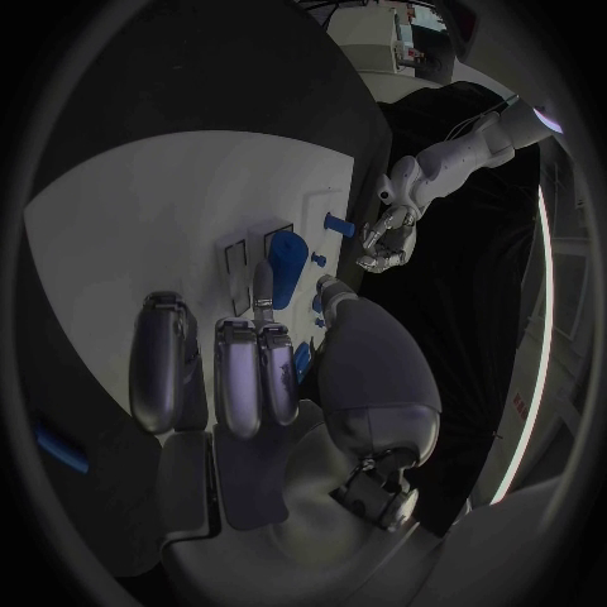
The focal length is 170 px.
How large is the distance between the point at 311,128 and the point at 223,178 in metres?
0.12

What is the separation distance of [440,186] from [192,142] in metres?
0.47

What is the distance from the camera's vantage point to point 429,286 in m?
0.59

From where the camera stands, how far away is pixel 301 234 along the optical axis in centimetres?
20.6

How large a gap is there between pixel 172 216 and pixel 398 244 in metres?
0.42

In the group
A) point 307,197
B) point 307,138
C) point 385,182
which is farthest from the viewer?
point 385,182

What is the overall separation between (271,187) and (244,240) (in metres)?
0.05

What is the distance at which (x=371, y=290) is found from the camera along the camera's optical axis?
786 millimetres

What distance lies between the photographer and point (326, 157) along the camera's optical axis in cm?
19.6

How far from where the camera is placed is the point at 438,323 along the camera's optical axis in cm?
58.2

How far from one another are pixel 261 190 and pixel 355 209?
11.74 inches

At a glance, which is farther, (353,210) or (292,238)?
(353,210)

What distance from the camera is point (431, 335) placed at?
61.0cm

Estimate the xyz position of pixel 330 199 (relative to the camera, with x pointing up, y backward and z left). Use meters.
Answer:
(0.125, -0.235, -0.048)

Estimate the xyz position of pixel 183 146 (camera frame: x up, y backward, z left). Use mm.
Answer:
(75, -72, 69)

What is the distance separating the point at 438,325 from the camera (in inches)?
22.98

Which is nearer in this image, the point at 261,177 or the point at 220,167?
the point at 220,167

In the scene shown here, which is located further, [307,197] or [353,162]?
[353,162]

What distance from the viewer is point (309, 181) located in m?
0.18

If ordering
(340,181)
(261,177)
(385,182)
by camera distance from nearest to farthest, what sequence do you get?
(261,177)
(340,181)
(385,182)

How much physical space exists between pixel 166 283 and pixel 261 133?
0.12 m

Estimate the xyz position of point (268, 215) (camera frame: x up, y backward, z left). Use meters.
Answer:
(0.066, -0.153, 0.029)

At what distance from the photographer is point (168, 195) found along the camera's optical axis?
0.08m
